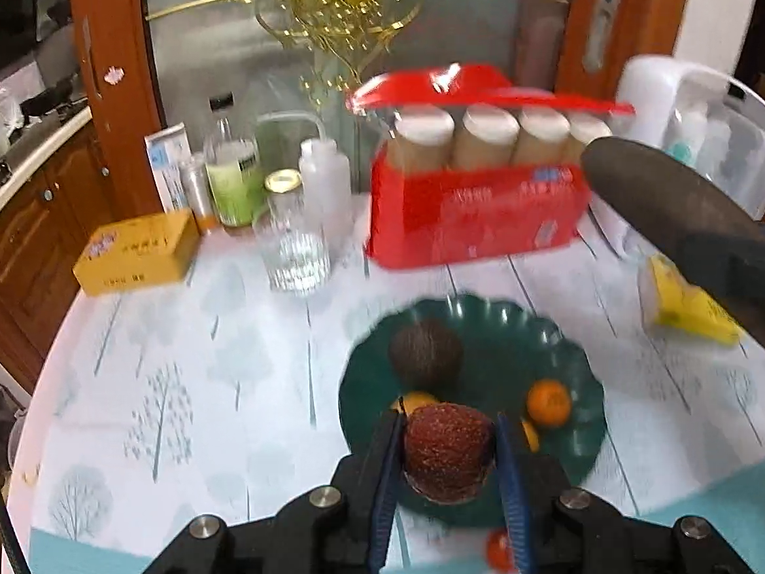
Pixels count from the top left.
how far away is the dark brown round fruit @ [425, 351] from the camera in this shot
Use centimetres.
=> About 33.1 centimetres from the camera.
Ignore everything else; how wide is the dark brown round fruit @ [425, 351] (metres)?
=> 0.065 metres wide.
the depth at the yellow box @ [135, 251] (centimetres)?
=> Estimated at 39.8 centimetres.
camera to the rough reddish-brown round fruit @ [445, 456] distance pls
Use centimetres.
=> It's roughly 10.7 centimetres from the lens.
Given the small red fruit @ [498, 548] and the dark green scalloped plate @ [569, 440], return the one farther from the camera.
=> The dark green scalloped plate lies farther out.
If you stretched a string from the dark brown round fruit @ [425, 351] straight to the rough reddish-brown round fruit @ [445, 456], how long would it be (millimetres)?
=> Around 225 millimetres.
